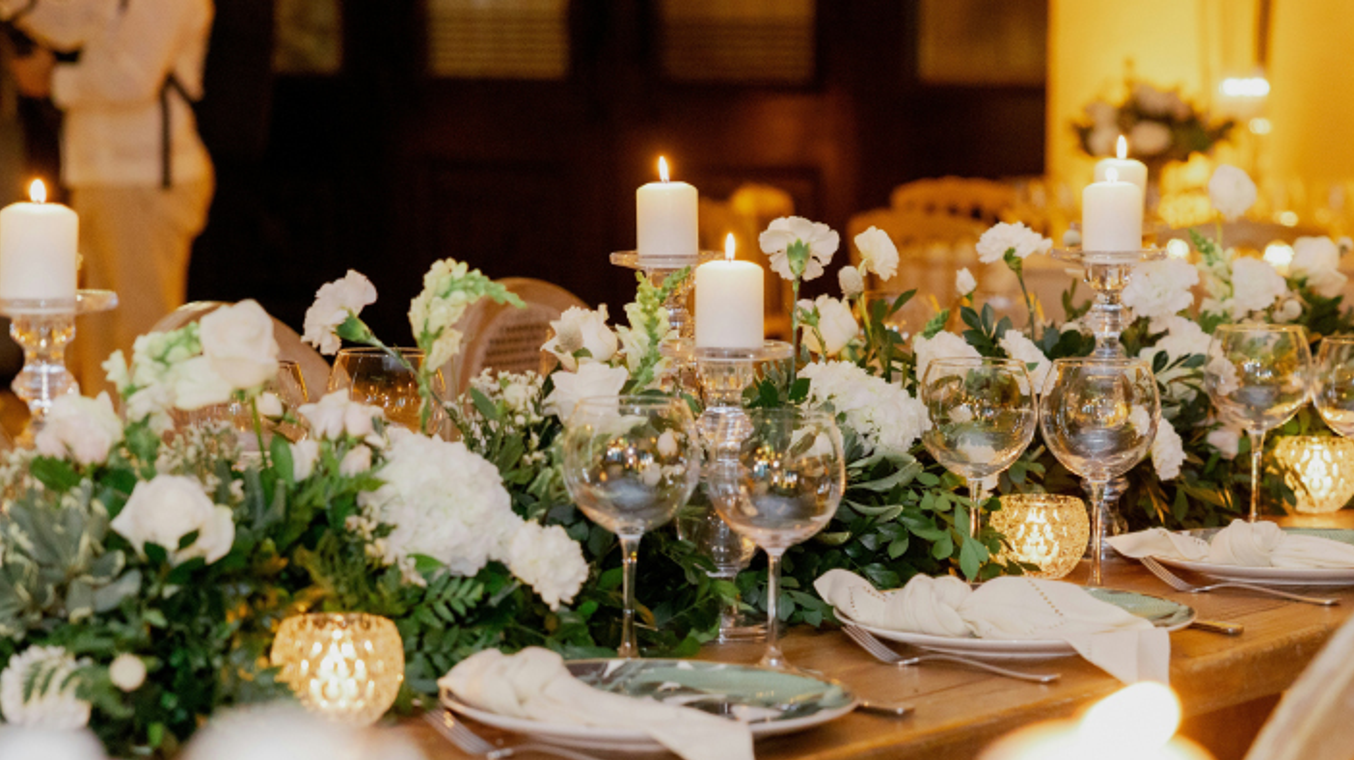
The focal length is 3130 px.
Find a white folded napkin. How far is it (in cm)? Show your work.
Location: (1007, 618)
Endpoints: (814, 587), (1165, 645)
Span in the image = √((1165 - 814)² + (645 - 587)²) = 356 px
Real span ≈ 25.7 cm
Distance from the camera = focal length × real span / span in the image = 3130 × 25.7 / 356 = 226.0 cm
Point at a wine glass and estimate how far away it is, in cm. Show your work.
Location: (629, 473)
Endpoints: (625, 658), (631, 394)
Span in the image = √((631 - 625)² + (658 - 394)²) = 264 px
Real span ≈ 18.1 cm
Distance from the camera = focal length × real span / span in the image = 3130 × 18.1 / 264 = 214.6 cm
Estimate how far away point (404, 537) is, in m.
2.11
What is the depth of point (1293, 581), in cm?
250.2
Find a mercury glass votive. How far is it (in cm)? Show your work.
Location: (340, 664)
Endpoints: (274, 641), (402, 683)
Span in the image = √((402 - 274)² + (683 - 641)²) = 135 px
Real span ≈ 8.6 cm
Distance from the camera = focal length × real span / span in the image = 3130 × 8.6 / 135 = 199.4 cm
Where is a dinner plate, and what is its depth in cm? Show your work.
Location: (685, 691)
Endpoints: (454, 710), (851, 691)
Span in the image = √((851 - 454)² + (710 - 691)²) = 397 px
Real span ≈ 26.0 cm
Distance from the camera = focal length × real span / span in the image = 3130 × 26.0 / 397 = 205.0 cm
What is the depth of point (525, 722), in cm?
195.7
